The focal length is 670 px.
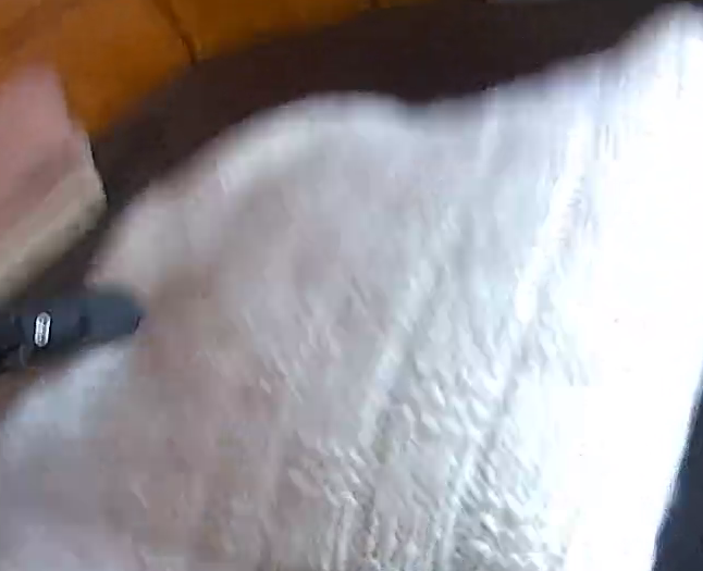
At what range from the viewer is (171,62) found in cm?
94.9

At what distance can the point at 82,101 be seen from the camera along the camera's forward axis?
864 millimetres

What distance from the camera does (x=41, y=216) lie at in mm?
531

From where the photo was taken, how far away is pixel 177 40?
37.29 inches

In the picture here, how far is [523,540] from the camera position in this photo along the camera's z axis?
0.127 m

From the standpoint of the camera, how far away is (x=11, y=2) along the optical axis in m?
0.765

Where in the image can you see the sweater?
[407, 326]

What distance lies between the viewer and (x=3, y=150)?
61.0 centimetres

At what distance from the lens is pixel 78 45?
84.4cm
